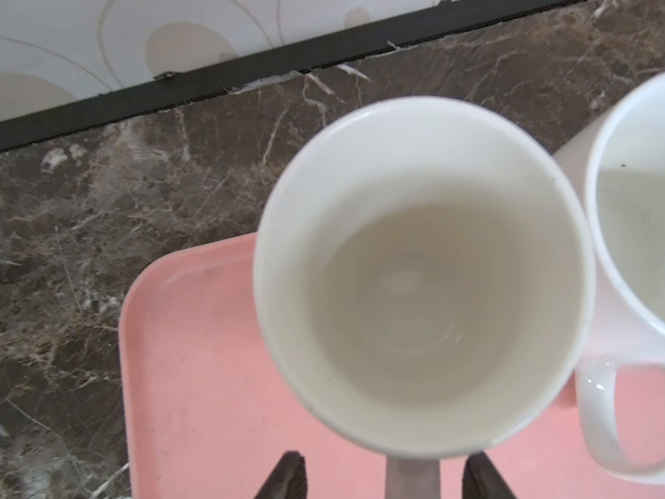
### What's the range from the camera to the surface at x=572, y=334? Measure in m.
0.072 meters

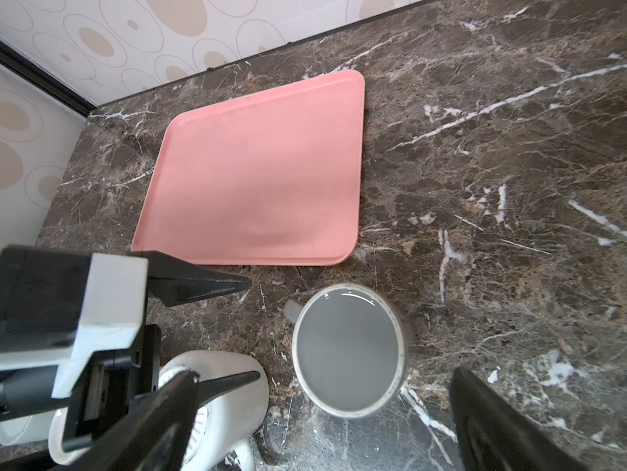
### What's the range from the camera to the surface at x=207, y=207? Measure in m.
0.414 meters

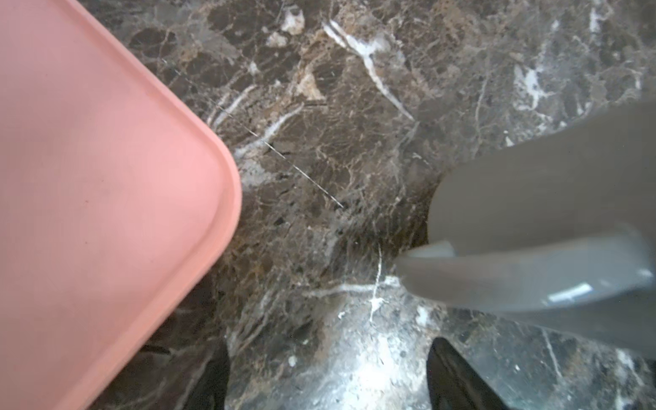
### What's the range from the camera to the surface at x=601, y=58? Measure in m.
0.207 meters

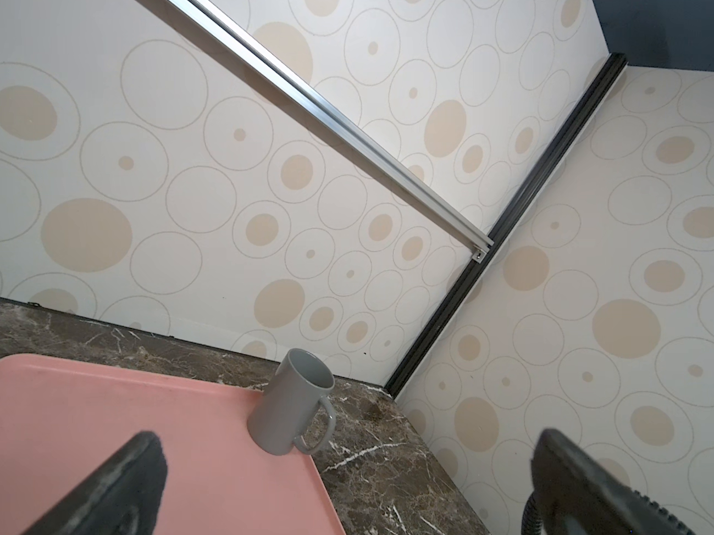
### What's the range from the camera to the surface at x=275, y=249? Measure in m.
0.667 meters

